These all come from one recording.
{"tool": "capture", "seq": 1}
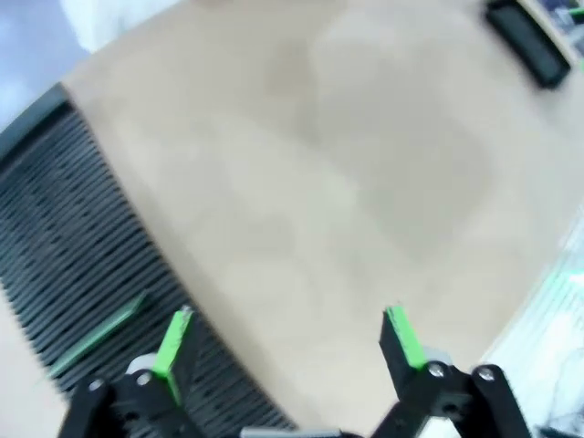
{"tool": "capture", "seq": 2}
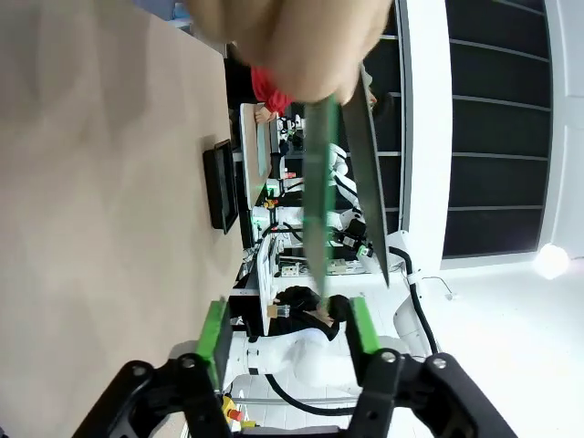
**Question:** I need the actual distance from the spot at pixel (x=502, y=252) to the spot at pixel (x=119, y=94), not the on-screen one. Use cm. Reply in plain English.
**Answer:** Roughly 631.5 centimetres in a straight line.

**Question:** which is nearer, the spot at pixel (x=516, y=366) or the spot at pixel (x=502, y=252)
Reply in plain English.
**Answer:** The spot at pixel (x=516, y=366), by the look of it.

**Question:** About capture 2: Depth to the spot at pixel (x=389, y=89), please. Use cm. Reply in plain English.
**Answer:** 430.9 centimetres.

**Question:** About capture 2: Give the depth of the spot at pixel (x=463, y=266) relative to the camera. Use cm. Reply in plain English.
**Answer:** The depth is 510.4 centimetres.

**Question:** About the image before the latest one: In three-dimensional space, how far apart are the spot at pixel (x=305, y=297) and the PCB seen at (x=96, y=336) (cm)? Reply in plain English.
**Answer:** Around 20.6 centimetres, point to point.

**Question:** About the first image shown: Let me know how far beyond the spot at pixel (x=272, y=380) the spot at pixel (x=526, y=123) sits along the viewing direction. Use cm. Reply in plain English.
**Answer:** The spot at pixel (x=526, y=123) is 9.4 centimetres farther back.

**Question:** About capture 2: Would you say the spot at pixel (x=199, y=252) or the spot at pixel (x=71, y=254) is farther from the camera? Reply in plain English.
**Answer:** It would be the spot at pixel (x=199, y=252).

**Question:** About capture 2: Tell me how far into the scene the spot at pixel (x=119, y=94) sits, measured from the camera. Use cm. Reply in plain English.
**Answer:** Approximately 31.3 centimetres.

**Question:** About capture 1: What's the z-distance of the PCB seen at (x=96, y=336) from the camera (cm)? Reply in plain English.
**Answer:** It's about 25.9 centimetres away.

